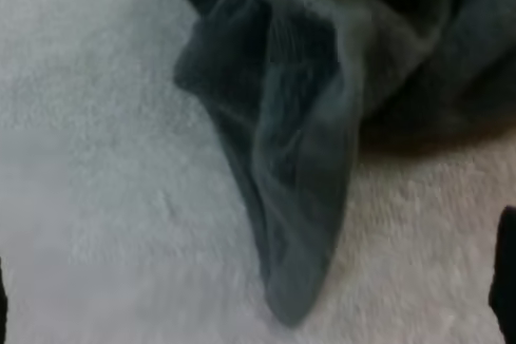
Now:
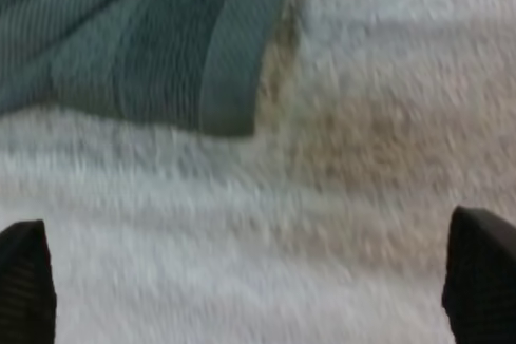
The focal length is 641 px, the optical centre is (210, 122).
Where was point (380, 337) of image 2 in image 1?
out of view
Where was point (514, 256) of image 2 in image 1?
on the gripper
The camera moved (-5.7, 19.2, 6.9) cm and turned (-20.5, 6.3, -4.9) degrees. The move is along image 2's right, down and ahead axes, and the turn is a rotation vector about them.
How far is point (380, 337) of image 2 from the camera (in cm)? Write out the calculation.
In image 1: out of view, so can't triangulate
Depth by eye: about 20.6 cm
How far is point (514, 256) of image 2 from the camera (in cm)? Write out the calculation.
In image 1: it moves with the camera, so can't triangulate
Depth by eye: about 10.7 cm
